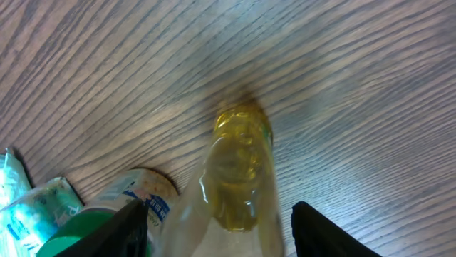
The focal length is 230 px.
- camera-to-bottle near x=226, y=178 distance: 6.8 in
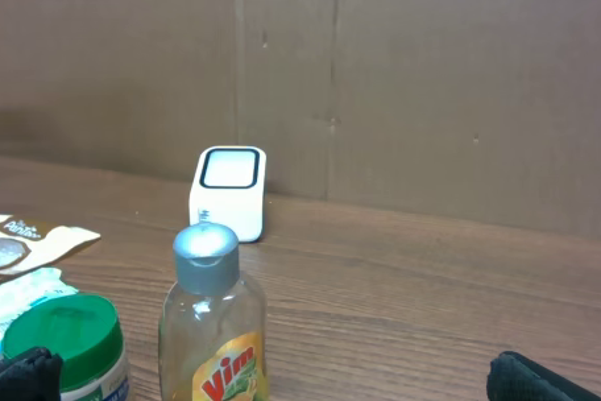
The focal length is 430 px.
- camera-to-bottle near x=214, y=372 distance: 8.3 in
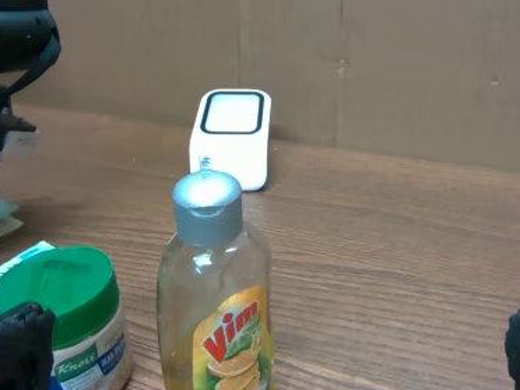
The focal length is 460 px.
- camera-to-bottle near x=215, y=331 distance: 8.3 in
